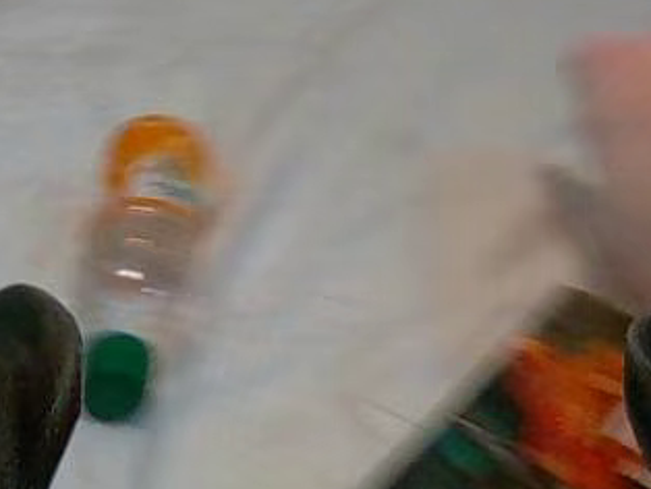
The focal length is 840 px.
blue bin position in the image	blue bin not visible
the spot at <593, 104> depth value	46 cm
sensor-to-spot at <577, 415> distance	35 cm
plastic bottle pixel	<139, 233>
